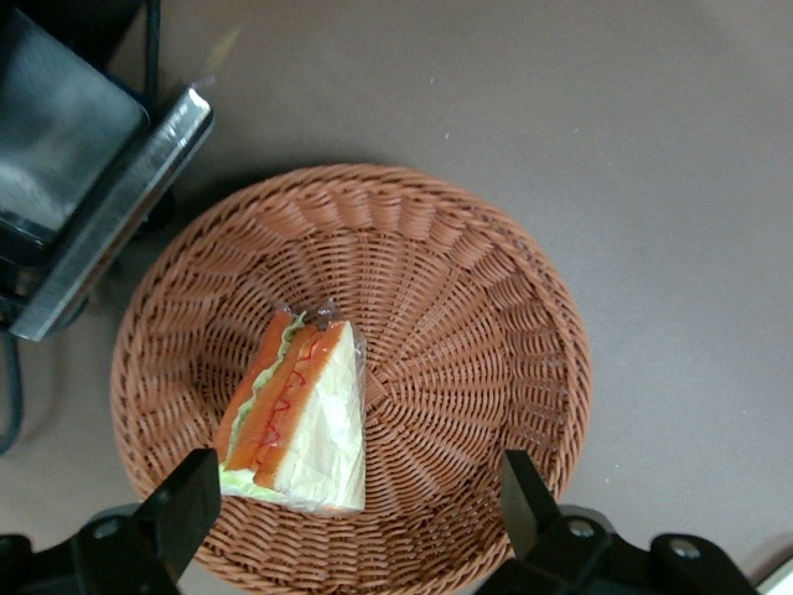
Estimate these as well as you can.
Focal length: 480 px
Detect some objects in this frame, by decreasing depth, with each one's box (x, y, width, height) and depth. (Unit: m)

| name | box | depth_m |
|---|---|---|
| brown wicker basket | [112, 165, 478, 429] | 0.329 |
| wrapped sandwich | [216, 311, 150, 202] | 0.232 |

